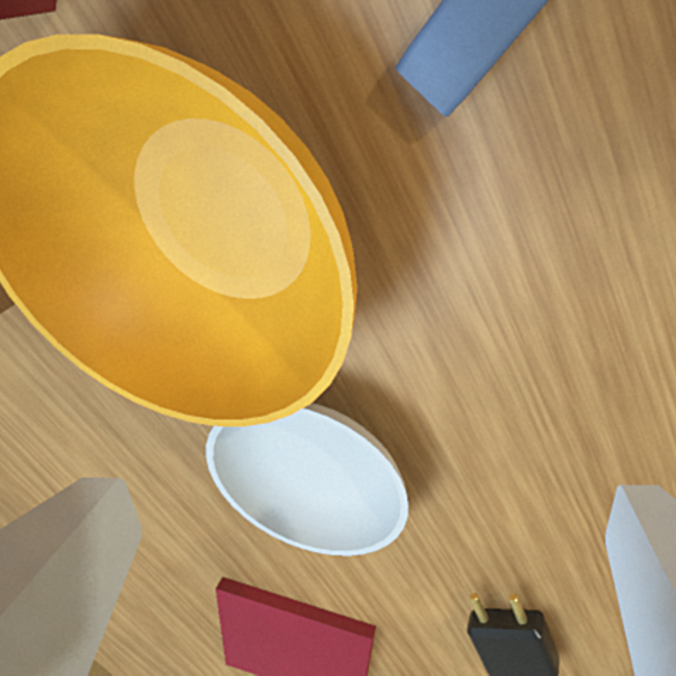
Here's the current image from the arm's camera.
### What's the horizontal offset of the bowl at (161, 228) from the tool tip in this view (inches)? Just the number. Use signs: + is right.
-3.3

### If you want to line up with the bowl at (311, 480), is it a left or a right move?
left

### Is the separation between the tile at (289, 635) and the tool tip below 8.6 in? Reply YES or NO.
NO

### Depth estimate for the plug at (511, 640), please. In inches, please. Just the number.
10.8

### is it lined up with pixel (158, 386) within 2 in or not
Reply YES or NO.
NO

